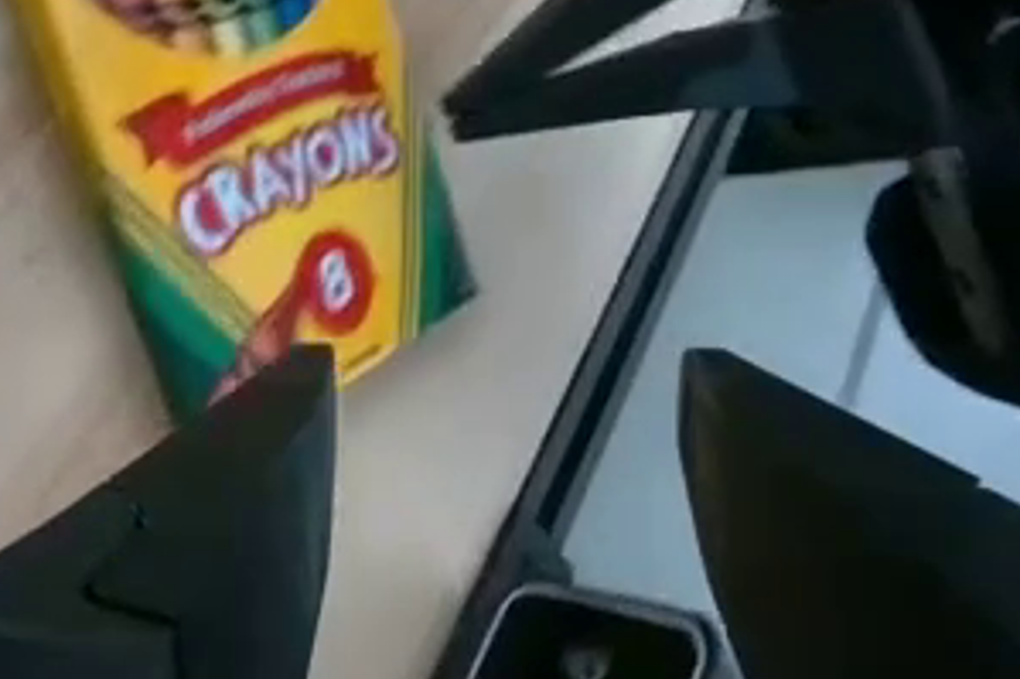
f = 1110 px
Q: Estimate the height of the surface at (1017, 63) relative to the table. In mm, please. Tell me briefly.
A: Measured up from the table, the surface at (1017, 63) is at 101 mm.
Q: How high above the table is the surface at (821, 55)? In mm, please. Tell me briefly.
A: Measured up from the table, the surface at (821, 55) is at 79 mm.
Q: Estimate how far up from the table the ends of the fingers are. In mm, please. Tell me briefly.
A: To bring its tips level with the table, the hand must descend 83 mm.
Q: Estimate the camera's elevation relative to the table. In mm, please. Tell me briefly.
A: The lens's height over the table is 152 mm.
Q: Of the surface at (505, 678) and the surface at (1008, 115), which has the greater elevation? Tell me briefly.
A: The one that's higher is the surface at (1008, 115).
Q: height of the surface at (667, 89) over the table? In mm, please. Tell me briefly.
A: Relative to the table, the height of the surface at (667, 89) is 58 mm.
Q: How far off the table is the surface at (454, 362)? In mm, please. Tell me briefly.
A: The surface at (454, 362) is 0 mm above the table.
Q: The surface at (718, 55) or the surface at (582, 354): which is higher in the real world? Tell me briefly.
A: The one that's higher is the surface at (718, 55).
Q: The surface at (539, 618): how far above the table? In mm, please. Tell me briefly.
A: The surface at (539, 618) is 21 mm above the table.
